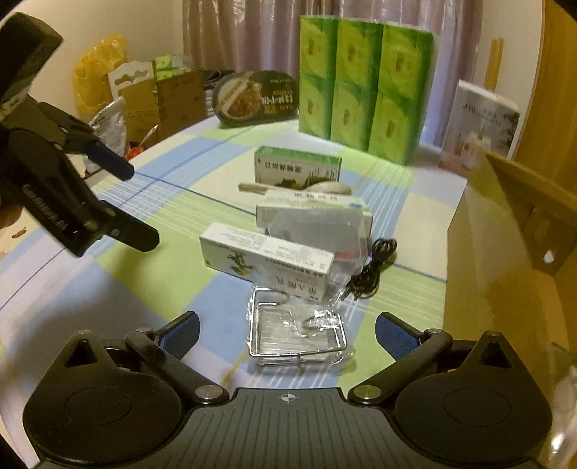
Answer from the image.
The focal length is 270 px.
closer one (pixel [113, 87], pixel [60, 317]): Pixel [60, 317]
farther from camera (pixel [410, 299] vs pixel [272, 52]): Pixel [272, 52]
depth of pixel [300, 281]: 22.0 centimeters
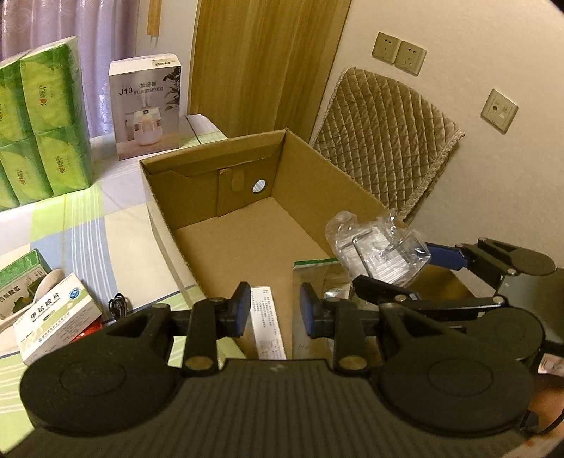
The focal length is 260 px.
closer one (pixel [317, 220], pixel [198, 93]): Pixel [317, 220]
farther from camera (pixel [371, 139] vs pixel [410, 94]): Pixel [371, 139]
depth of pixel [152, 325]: 7.5 centimeters
